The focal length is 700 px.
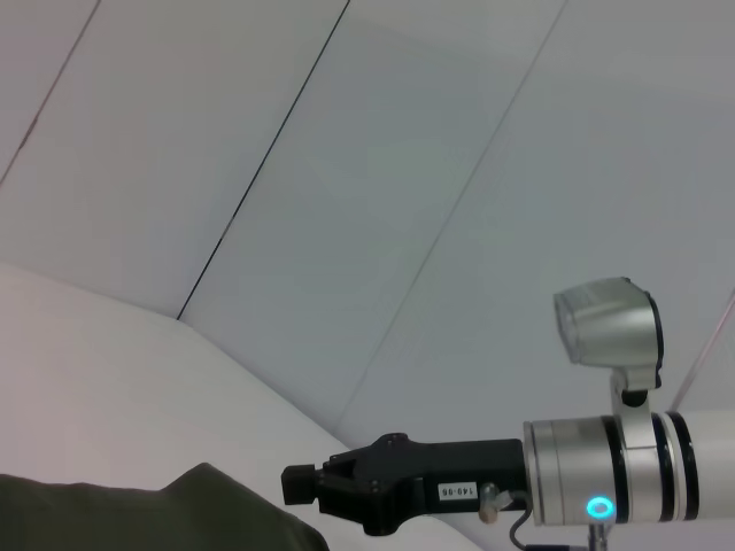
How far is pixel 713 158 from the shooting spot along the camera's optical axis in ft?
2.826

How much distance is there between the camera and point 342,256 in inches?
43.84

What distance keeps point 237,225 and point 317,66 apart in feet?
1.037

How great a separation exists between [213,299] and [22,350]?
1.813ft

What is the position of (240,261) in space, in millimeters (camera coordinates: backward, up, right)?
(-1217, 34, -208)

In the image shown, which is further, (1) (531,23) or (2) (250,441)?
(1) (531,23)

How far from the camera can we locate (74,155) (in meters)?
0.987

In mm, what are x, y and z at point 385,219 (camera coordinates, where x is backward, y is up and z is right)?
(-1090, 95, 39)

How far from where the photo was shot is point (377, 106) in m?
1.157

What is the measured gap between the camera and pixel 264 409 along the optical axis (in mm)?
958

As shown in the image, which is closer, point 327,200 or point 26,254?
point 26,254

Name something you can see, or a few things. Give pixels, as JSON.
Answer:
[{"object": "peak", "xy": [207, 476]}]

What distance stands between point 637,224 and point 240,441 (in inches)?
21.74

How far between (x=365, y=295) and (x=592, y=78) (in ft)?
1.462

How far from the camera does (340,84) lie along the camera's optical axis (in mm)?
1208

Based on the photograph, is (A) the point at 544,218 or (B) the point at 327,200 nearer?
(A) the point at 544,218

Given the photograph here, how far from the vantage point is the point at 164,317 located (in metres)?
1.197

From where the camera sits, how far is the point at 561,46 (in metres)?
1.019
